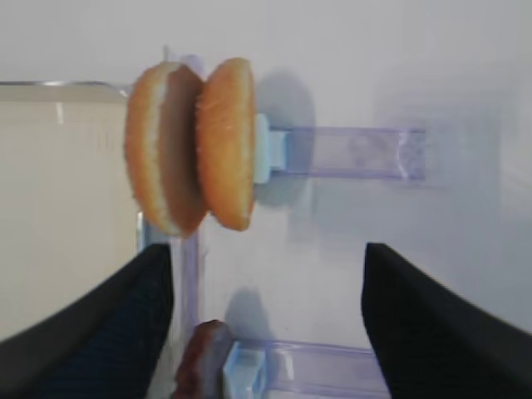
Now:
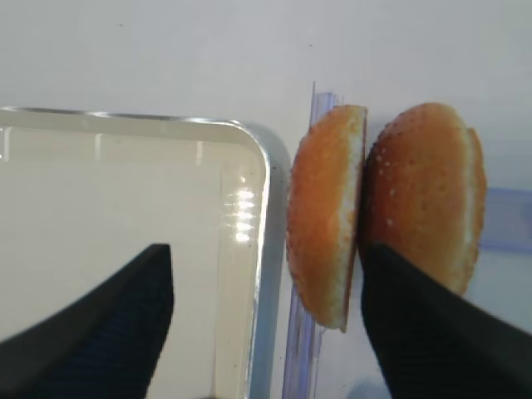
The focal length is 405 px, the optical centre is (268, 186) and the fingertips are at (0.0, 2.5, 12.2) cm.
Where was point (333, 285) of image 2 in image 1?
[154, 197]
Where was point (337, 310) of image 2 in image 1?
[165, 216]
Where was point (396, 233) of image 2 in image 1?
[202, 156]
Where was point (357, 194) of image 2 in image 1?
[163, 128]
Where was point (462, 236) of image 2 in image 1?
[240, 153]
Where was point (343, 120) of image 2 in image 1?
[152, 73]
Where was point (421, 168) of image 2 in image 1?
[214, 105]
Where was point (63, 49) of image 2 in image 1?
out of view
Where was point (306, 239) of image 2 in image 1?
[132, 164]
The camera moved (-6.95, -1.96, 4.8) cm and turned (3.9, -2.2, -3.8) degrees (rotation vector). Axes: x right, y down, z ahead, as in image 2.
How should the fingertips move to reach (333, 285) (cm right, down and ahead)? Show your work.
Match in image 1: (154, 197)
Lens distortion: small
Corrected for the turn = (154, 197) rotated by (-3.9, 2.2, 3.8) degrees = (169, 217)
Parallax in x = 169 - 333 = -164 px
Pixels from centre = 169 - 268 = -99 px
Depth = (focal length * move right - pixels from centre * move ahead) / parallax = (405 * (-6.95) - (-99) * 4.8) / (-164) = (-2814.75 - (-475.2)) / (-164) = -2339.55 / (-164) = 14.3 cm
Right of the camera = (x - centre x) * depth / focal length = (333 - 268) * 14.3 / 405 = 2.3 cm
Down from the camera = (y - centre y) * depth / focal length = (285 - 186) * 14.3 / 405 = 3.5 cm
From the fingertips = (right, down, depth) - fingertips = (2.3, 3.5, 14.3) - (0.0, 2.5, 12.2) = (2.3, 1.0, 2.1) cm
Would the fingertips close on that exact spot? no
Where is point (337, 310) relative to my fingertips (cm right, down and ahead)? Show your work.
Match in image 1: (165, 216)
Lens distortion: small
Corrected for the turn = (165, 216) rotated by (-3.9, 2.2, 3.8) degrees = (178, 237)
Parallax in x = 178 - 337 = -159 px
Pixels from centre = 178 - 268 = -90 px
Depth = (focal length * move right - pixels from centre * move ahead) / parallax = (405 * (-6.95) - (-90) * 4.8) / (-159) = (-2814.75 - (-432)) / (-159) = -2382.75 / (-159) = 15.0 cm
Right of the camera = (x - centre x) * depth / focal length = (337 - 268) * 15.0 / 405 = 2.6 cm
Down from the camera = (y - centre y) * depth / focal length = (310 - 186) * 15.0 / 405 = 4.6 cm
From the fingertips = (right, down, depth) - fingertips = (2.6, 4.6, 15.0) - (0.0, 2.5, 12.2) = (2.6, 2.1, 2.8) cm
Would the fingertips close on that exact spot? no
